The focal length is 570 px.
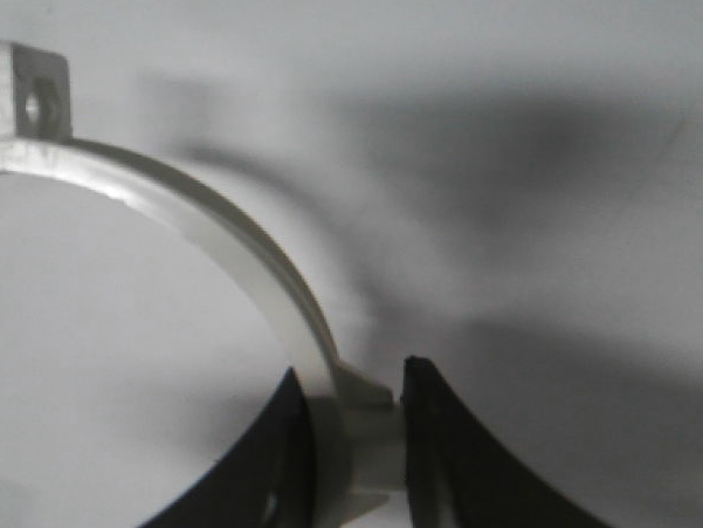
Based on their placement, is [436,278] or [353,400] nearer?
[353,400]

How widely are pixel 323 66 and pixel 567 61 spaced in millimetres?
58

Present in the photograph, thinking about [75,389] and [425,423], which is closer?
[425,423]

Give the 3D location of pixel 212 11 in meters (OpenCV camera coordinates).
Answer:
(-0.035, -0.063, 0.143)

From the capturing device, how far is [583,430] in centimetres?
15.0

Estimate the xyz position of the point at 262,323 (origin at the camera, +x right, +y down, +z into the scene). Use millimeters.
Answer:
(-24, 16, 158)

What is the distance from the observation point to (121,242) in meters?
0.16

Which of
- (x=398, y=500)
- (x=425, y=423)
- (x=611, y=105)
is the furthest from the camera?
(x=398, y=500)

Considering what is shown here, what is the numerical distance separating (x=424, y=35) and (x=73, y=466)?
5.98 inches

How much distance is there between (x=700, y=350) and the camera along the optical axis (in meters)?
0.14

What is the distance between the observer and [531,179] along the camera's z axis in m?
0.14

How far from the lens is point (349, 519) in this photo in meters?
0.11

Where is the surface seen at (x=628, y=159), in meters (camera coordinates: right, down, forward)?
(0.067, -0.025, 0.139)

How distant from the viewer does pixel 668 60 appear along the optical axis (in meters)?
0.13

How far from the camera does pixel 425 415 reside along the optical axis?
91 mm

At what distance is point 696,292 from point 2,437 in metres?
0.19

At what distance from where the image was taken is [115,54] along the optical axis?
0.478 ft

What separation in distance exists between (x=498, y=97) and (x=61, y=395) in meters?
0.14

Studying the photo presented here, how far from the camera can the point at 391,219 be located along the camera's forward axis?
0.14m

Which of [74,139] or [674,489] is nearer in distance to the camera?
[74,139]

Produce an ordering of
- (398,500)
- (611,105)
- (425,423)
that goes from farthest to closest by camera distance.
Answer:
1. (398,500)
2. (611,105)
3. (425,423)

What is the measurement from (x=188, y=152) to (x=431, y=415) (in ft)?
0.31

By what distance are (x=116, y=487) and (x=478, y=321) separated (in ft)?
0.37
